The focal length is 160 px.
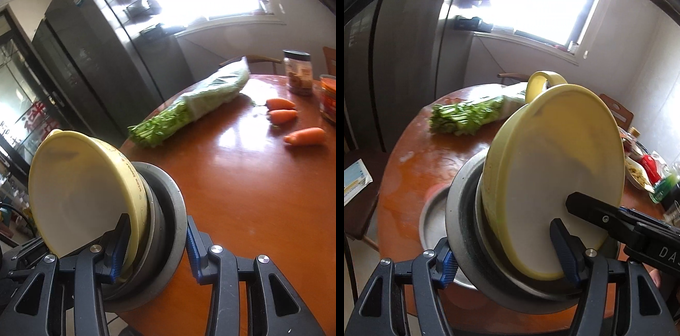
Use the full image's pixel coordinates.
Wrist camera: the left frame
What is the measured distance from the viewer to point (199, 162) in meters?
0.299

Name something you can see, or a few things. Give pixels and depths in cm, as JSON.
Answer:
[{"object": "yellow bowl", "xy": [76, 191], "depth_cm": 13.0}, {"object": "grey plate", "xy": [176, 206], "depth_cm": 11.3}]

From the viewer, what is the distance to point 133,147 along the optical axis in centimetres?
43.0

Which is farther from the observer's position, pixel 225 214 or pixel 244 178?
pixel 244 178

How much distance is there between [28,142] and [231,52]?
1.895 m

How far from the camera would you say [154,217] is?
0.318 ft

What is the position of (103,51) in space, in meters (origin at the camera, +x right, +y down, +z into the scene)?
(-0.353, -0.680, 0.683)

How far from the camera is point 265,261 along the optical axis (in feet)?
0.200

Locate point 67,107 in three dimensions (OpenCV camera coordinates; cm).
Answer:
(-98.7, -62.3, 127.8)

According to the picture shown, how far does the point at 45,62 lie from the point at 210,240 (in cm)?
177.8

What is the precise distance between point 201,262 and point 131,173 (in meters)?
0.063

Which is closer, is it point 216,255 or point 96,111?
point 216,255

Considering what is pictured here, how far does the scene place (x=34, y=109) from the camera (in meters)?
1.015

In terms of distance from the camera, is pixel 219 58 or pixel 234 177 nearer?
pixel 234 177

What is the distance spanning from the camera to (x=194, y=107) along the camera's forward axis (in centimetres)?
35.1

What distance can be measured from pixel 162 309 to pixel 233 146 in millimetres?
300

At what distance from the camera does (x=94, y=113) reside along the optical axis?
1.243 meters

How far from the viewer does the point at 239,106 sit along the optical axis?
38.5 centimetres
